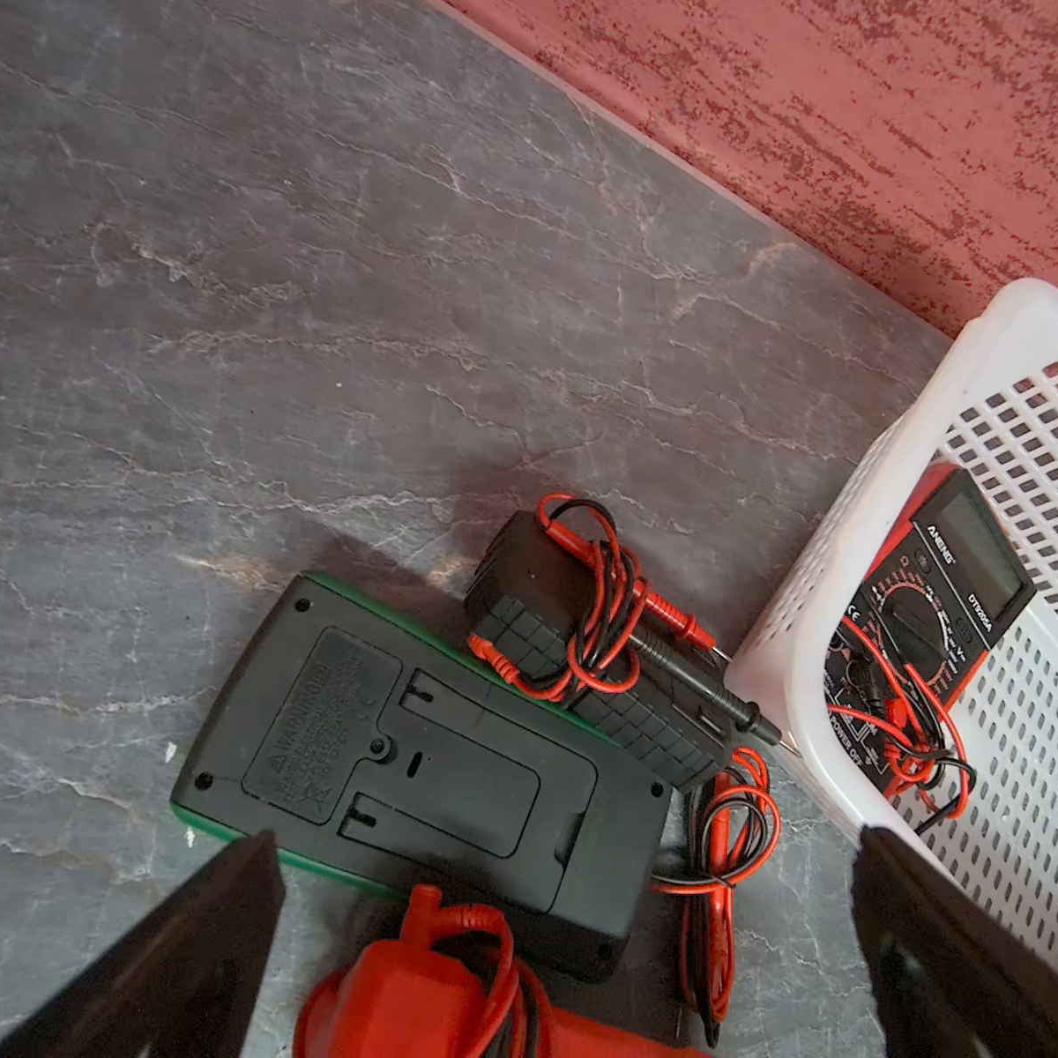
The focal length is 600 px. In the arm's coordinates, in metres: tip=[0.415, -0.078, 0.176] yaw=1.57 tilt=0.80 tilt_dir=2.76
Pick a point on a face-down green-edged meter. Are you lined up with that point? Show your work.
Face-down green-edged meter: at (428, 760)
Spot straight below the gripper: (432, 770)
Offset right in the image ≈ -0.001 m
Offset up in the image ≈ 0.004 m
Image right, in the arm's axes = (cos(yaw), sin(yaw)) = (cos(1.57), sin(1.57)) = (0.001, 1.000)
Image up, in the arm's axes = (-sin(yaw), cos(yaw)) = (-1.000, 0.001)
Move = offset right · image right + offset up · image up = -0.001 · (0.001, 1.000) + 0.004 · (-1.000, 0.001) = (-0.004, -0.001) m
Goal = tip + move = (0.415, -0.078) + (-0.004, -0.001) = (0.411, -0.079) m
Distance to move = √((-0.004)² + (-0.001)²) = 0.004 m
Lined up (within 0.02 m)? 0.004 < 0.02, so yes
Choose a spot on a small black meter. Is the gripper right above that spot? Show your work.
Small black meter: at (512, 570)
Spot straight below the gripper: (432, 770)
Offset right in the image ≈ 0.021 m
Offset up in the image ≈ 0.065 m
Image right, in the arm's axes = (cos(yaw), sin(yaw)) = (cos(1.57), sin(1.57)) = (0.001, 1.000)
Image up, in the arm's axes = (-sin(yaw), cos(yaw)) = (-1.000, 0.001)
Move = offset right · image right + offset up · image up = 0.021 · (0.001, 1.000) + 0.065 · (-1.000, 0.001) = (-0.065, 0.021) m
Goal = tip + move = (0.415, -0.078) + (-0.065, 0.021) = (0.350, -0.057) m
Distance to move = √((-0.065)² + 0.021²) = 0.068 m
Lined up (within 0.02 m)? 0.068 ≥ 0.02, so no
